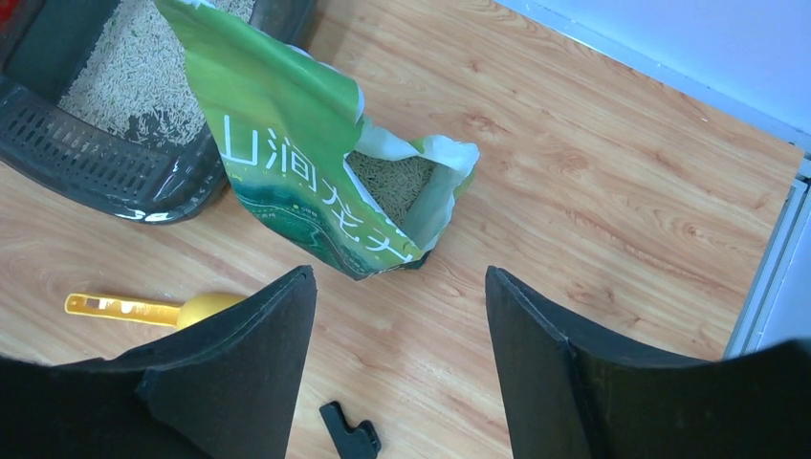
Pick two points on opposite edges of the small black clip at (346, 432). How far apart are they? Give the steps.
Real size ≈ 4.4 cm
Edge pixels: (332, 439), (370, 422)
Size in the image = √((370 − 332)² + (439 − 422)²) = 42 px
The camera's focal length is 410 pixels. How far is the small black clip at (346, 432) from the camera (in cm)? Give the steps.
Depth = focal length × real size ÷ size in the image = 410 × 4.4 ÷ 42 = 43.0 cm
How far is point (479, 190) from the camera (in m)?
0.475
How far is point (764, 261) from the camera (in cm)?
47.2
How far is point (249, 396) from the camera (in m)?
0.086
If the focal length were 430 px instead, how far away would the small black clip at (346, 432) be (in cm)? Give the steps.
Depth = focal length × real size ÷ size in the image = 430 × 4.4 ÷ 42 = 45.0 cm
